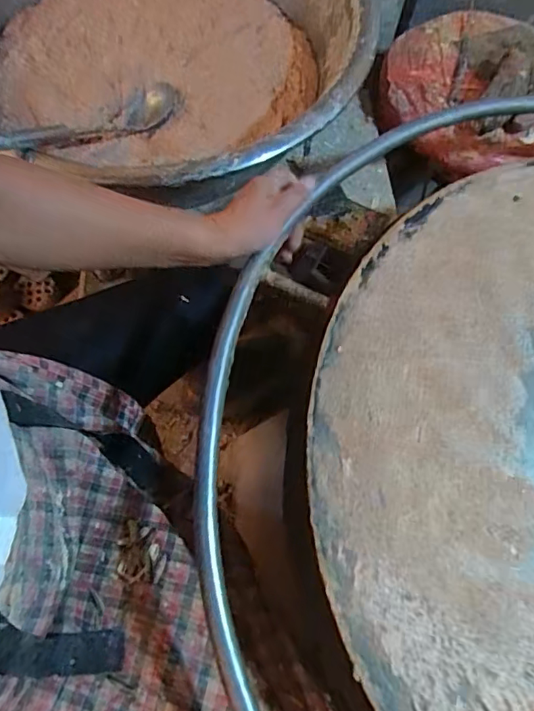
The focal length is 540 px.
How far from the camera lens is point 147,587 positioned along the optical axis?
19.93 inches

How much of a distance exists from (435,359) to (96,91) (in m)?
0.638

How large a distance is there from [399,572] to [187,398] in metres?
0.748

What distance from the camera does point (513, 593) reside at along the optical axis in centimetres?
42.2

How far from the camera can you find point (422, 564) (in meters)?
0.424

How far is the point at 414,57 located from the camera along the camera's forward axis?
793mm

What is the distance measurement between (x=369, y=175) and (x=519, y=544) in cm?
55.8

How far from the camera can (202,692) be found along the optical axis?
471 millimetres

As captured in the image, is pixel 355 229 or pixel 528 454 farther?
pixel 355 229

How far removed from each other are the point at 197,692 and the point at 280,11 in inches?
36.07

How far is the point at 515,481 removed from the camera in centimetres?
44.8

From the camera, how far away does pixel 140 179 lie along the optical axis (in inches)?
22.39

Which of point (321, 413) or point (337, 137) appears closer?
point (321, 413)

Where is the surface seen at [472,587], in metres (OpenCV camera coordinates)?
(0.151, 0.169, 0.422)

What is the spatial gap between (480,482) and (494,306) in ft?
0.523

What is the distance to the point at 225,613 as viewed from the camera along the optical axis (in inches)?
16.92

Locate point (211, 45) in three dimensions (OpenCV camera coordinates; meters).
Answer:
(-0.088, -0.494, 0.812)

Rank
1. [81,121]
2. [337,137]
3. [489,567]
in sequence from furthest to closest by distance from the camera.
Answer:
[337,137] > [81,121] > [489,567]

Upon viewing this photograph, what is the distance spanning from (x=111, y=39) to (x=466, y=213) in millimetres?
629

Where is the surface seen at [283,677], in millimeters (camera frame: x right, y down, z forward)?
(14, 295, 529)

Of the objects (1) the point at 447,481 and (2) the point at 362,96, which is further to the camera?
(2) the point at 362,96

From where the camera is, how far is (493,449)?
456 millimetres

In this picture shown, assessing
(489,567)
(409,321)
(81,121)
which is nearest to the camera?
(489,567)
